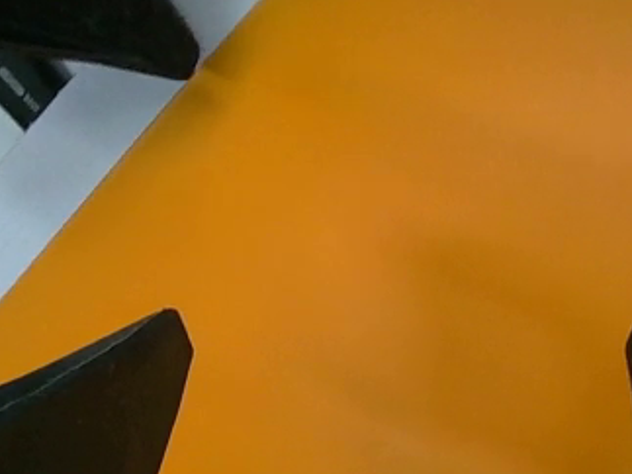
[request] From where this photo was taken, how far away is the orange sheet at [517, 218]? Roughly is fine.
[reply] 23 cm.
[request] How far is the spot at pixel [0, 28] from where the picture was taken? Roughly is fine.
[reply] 22 cm.
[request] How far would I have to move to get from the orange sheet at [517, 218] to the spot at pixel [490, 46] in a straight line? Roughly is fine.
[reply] 5 cm.
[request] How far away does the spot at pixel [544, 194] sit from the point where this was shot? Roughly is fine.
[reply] 22 cm.
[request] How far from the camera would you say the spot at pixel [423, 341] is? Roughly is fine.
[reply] 24 cm.
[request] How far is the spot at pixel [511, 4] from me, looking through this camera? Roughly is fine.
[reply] 23 cm.
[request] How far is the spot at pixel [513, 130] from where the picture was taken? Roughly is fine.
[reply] 23 cm.
